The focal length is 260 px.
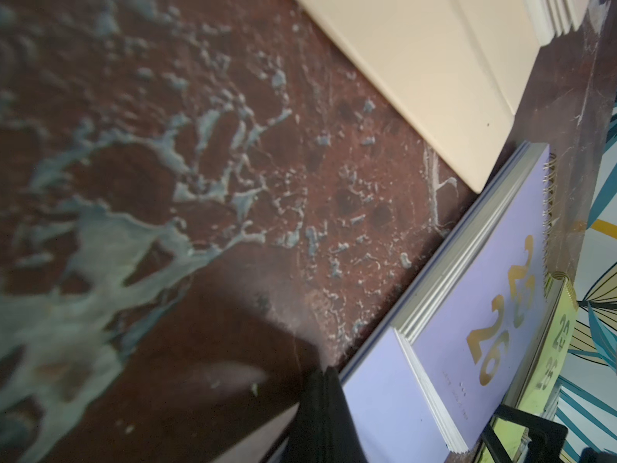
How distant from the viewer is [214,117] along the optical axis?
0.203 feet

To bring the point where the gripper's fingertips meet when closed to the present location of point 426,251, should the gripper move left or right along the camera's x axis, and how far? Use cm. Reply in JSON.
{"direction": "right", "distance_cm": 5.2}

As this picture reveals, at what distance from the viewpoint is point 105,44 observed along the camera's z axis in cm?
5.0

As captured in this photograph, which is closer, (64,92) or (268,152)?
(64,92)

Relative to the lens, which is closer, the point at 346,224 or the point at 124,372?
the point at 124,372

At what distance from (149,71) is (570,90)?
0.884ft

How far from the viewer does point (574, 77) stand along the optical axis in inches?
7.04

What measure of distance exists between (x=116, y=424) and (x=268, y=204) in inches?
2.44

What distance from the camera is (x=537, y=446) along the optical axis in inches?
7.55

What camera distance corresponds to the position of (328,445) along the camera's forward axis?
0.06 metres

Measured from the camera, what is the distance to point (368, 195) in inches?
3.66

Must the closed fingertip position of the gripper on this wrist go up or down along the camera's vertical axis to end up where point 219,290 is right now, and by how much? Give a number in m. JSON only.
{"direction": "up", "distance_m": 0.035}

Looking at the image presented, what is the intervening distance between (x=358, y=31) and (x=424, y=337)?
0.362ft

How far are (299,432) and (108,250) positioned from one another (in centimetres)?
6.0

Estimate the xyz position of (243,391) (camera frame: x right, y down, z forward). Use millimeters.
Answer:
(-20, 47, 82)

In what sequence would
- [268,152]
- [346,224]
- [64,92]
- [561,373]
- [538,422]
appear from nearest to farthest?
[64,92], [268,152], [346,224], [538,422], [561,373]

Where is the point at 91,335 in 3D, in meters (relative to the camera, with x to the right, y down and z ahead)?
(-0.046, 0.021, 0.058)

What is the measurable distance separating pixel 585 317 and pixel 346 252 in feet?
1.76

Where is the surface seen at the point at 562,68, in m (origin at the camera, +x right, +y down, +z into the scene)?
(0.172, -0.103, 0.165)

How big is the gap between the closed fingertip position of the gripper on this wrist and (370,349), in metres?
0.02

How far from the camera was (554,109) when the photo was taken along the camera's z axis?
172 millimetres

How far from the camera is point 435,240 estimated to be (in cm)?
12.4

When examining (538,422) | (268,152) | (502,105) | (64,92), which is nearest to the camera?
(64,92)

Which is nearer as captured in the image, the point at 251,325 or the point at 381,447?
the point at 251,325

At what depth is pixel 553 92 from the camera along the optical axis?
165 mm

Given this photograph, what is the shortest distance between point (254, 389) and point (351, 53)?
102mm

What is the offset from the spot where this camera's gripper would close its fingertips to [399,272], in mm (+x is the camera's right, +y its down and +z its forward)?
(35, -33, 18)
